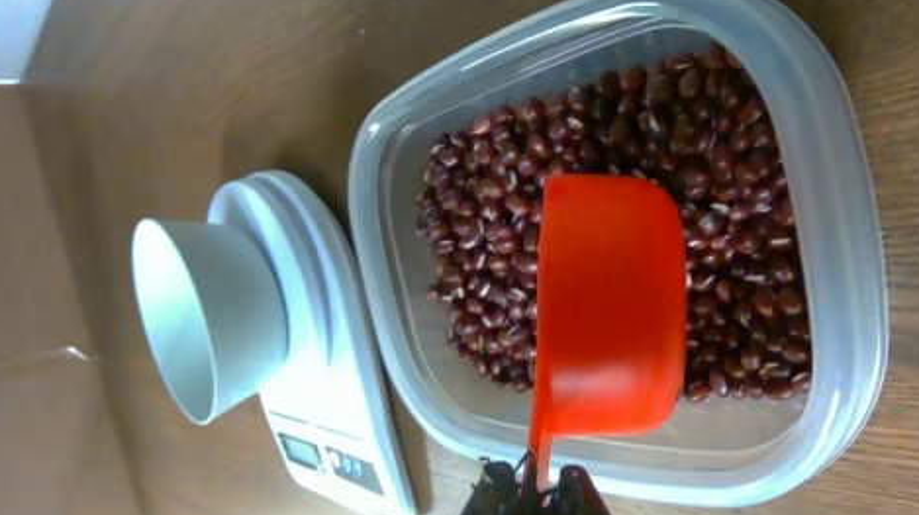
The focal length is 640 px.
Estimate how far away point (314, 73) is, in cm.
36.2
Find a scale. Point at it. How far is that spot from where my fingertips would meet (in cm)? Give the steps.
Where the fingertips would meet: at (545, 497), depth ≈ 9.5 cm
Scale: at (324, 394), depth ≈ 38.2 cm
Forward = object depth − fingertip depth = 38.2 − 9.5 = 28.7 cm
Right of the fingertips ≈ -13.4 cm
Down from the fingertips ≈ 4.4 cm
Straight-line distance = √(forward² + right² + down²) = √(28.7² + (-13.4)² + 4.4²) = 32.0 cm
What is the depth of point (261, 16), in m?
0.392
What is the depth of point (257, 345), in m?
0.342
